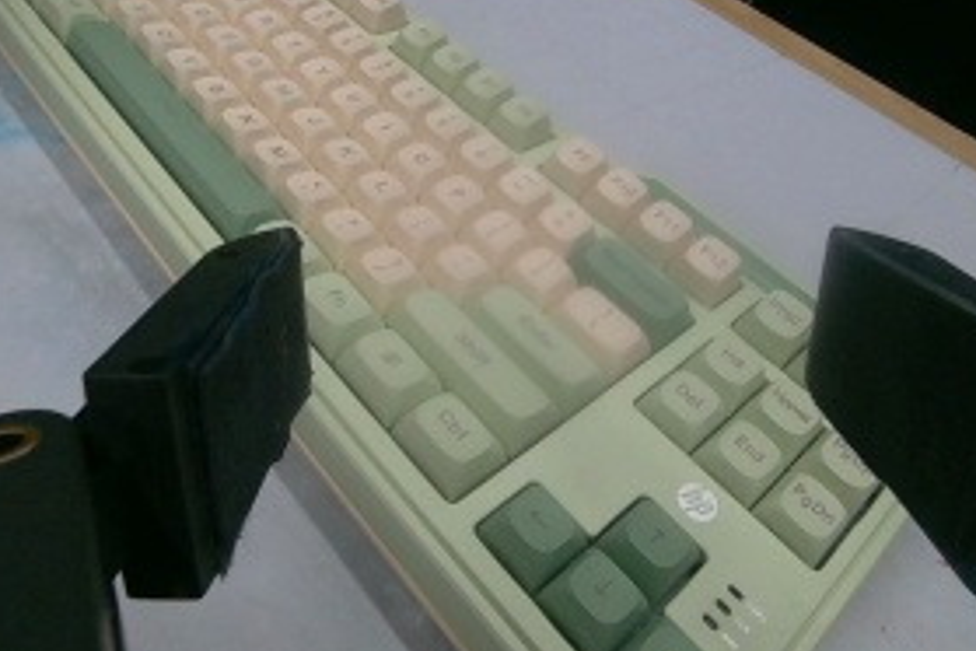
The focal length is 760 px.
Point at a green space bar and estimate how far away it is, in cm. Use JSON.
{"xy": [236, 201], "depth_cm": 21.5}
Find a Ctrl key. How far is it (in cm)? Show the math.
Position in the image: (446, 439)
Edge pixels: (419, 408), (478, 478)
Span in pixels = sqrt((478 - 419)**2 + (478 - 408)**2) = 92 px
Physical span ~ 2.1 cm
Depth = focal length * physical span / span in pixels = 760 * 2.1 / 92 = 17.3 cm
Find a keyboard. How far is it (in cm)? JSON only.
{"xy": [599, 481], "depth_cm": 18.1}
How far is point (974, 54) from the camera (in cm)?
152.1
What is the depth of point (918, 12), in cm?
160.8
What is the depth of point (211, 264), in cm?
8.8
